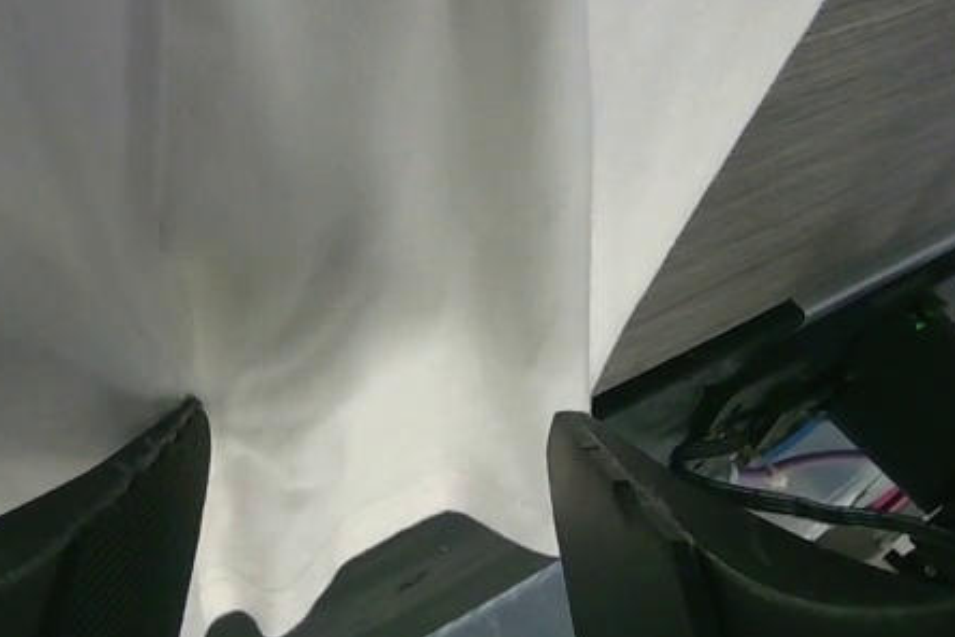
Exercise: find the lateral displacement from the fingertips to the white cloth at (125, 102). Measure in centimeters.
left 2.9 cm
